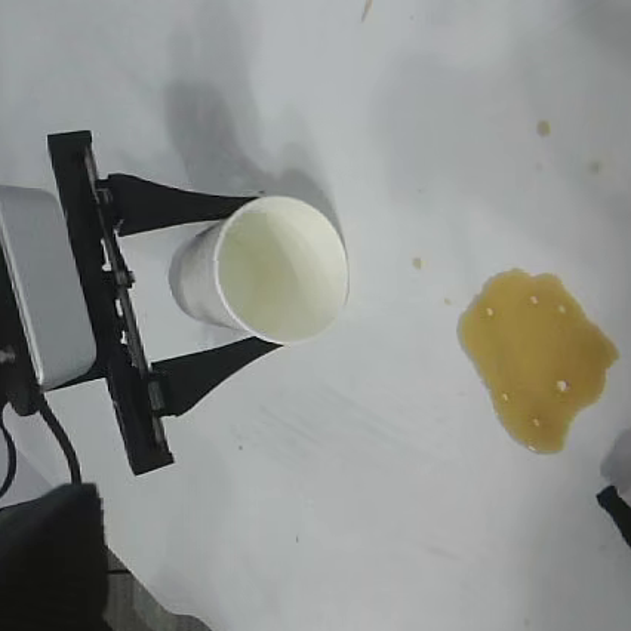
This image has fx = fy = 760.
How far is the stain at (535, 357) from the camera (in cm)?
30.9
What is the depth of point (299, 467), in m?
0.42
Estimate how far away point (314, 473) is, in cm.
41.2
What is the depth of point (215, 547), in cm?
49.6
